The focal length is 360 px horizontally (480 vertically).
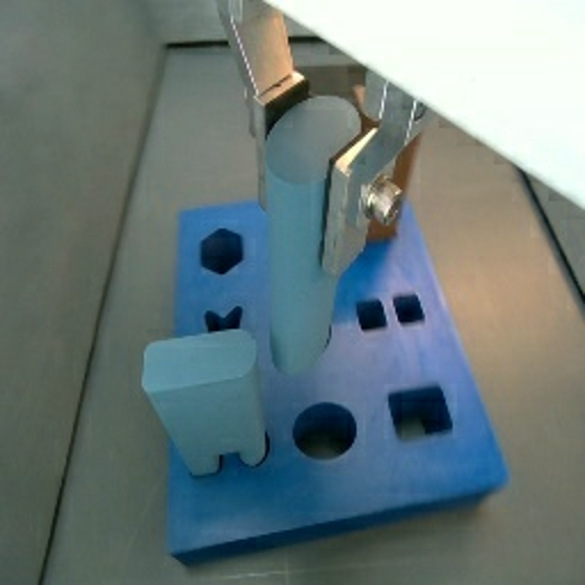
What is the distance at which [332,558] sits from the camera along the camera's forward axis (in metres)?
0.26

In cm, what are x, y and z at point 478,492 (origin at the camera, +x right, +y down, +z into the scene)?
(13.2, 10.1, 24.2)

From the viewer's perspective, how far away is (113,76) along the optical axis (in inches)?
18.55

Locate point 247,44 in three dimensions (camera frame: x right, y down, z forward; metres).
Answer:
(-0.013, -0.064, 0.122)

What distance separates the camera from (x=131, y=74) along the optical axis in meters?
0.50

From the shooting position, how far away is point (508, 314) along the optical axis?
0.36 m

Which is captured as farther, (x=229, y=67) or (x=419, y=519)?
(x=229, y=67)

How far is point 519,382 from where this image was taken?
32.4cm

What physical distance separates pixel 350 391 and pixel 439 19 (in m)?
0.22

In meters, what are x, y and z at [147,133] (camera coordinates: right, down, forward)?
(-0.191, -0.168, 0.493)

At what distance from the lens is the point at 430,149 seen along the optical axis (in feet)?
1.56

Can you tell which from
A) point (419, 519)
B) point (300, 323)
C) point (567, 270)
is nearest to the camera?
point (300, 323)

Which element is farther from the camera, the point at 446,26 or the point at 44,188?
the point at 44,188

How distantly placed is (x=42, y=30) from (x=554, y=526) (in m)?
0.62

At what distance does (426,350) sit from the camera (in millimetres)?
283

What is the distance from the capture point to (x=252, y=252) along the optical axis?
0.33 metres

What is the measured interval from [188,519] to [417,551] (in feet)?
0.55

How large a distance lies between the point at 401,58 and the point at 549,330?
0.37 m

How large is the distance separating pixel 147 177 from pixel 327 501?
1.203 feet

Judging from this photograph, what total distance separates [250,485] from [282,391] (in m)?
0.06

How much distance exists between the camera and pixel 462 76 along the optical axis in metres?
0.07

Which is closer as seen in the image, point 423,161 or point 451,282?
point 451,282

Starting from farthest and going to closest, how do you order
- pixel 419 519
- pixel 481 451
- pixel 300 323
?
pixel 419 519 → pixel 481 451 → pixel 300 323
